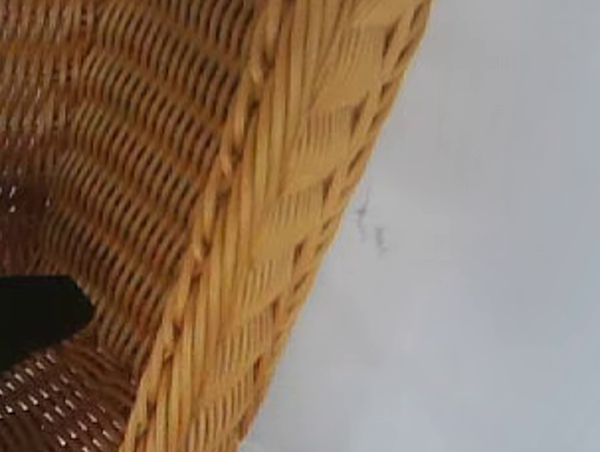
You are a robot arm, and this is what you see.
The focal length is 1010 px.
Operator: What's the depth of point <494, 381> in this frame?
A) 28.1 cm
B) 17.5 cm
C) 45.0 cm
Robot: A) 28.1 cm
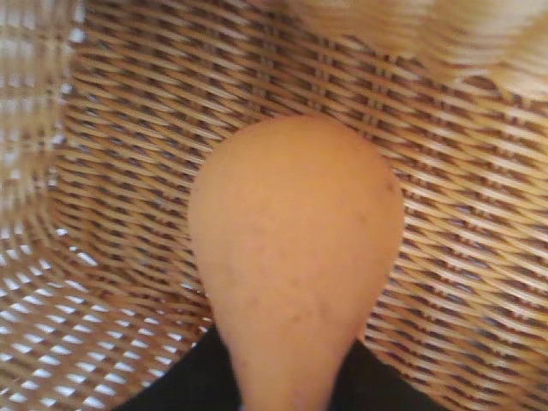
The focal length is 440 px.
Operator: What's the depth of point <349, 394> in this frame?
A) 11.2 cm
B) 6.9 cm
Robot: B) 6.9 cm
